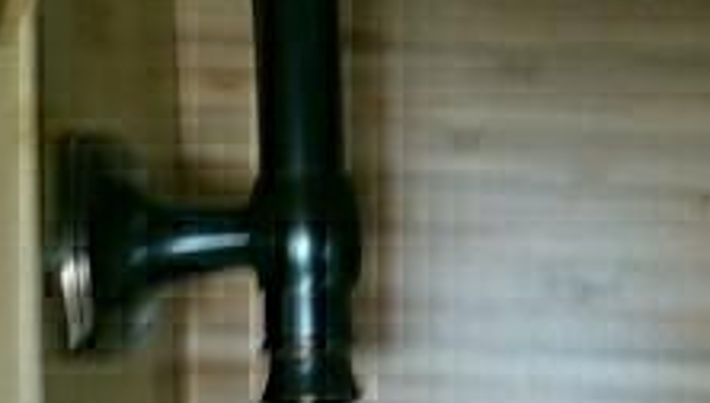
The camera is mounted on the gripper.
Prompt: What's the z-distance of the point at (407, 324) from the camera?
[1] 17.7 cm
[2] 30.0 cm
Response: 2

Prompt: What's the z-distance of the handle near (292, 27) from the camera?
[1] 24.7 cm
[2] 7.8 cm
[3] 13.9 cm
[4] 43.9 cm
Response: 1

Prompt: What's the z-distance of the point at (87, 193) from the camera?
[1] 50.1 cm
[2] 11.1 cm
[3] 23.5 cm
Response: 3

